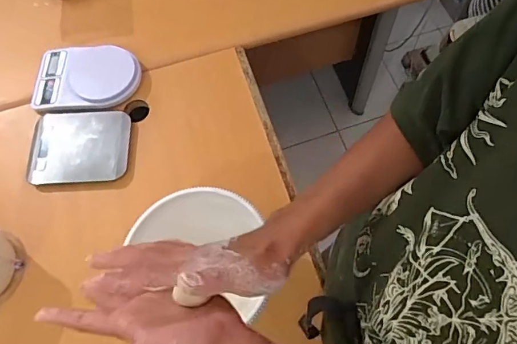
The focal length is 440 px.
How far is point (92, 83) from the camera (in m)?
0.848
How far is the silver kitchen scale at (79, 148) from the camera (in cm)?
80.2
